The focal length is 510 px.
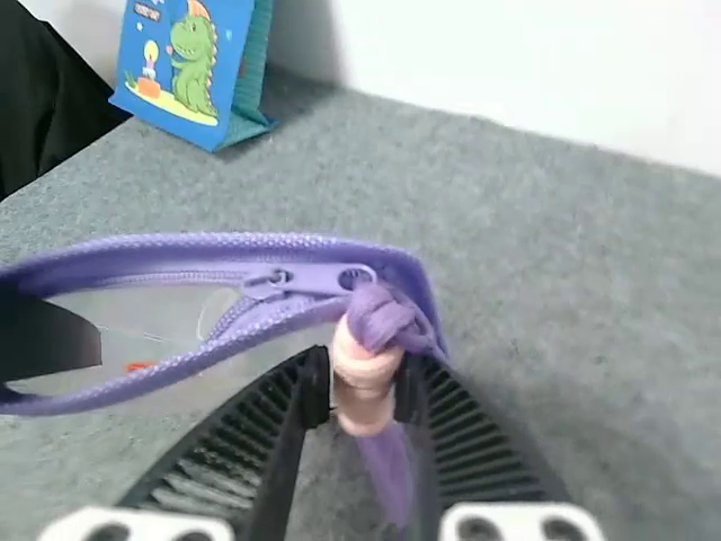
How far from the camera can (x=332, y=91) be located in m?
0.555

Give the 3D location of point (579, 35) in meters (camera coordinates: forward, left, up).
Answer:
(0.377, -0.153, 0.174)

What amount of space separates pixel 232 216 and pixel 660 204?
33.7 cm

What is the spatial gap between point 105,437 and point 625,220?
377mm

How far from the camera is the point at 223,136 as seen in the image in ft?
1.606

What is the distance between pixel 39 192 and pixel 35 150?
0.468 ft

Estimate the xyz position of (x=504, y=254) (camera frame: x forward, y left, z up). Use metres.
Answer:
(0.361, -0.094, 0.012)

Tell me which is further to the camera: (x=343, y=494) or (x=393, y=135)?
(x=393, y=135)

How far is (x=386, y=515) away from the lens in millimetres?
260

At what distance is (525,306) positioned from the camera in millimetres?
330

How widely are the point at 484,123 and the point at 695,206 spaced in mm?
188

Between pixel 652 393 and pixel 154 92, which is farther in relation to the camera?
pixel 154 92

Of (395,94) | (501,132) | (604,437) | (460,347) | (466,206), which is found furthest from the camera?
(395,94)

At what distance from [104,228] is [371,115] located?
0.274m

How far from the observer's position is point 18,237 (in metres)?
0.476

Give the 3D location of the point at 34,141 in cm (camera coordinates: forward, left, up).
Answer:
(62.1, 41.2, 15.8)

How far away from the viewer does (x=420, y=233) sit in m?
0.389

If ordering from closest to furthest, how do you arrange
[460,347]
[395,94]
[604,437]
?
[604,437] → [460,347] → [395,94]

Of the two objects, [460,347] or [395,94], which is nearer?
[460,347]

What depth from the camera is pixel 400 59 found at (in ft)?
1.607

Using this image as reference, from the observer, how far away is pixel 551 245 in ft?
1.180

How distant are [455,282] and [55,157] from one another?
52.3 cm

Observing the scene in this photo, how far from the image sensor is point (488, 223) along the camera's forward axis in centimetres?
38.3
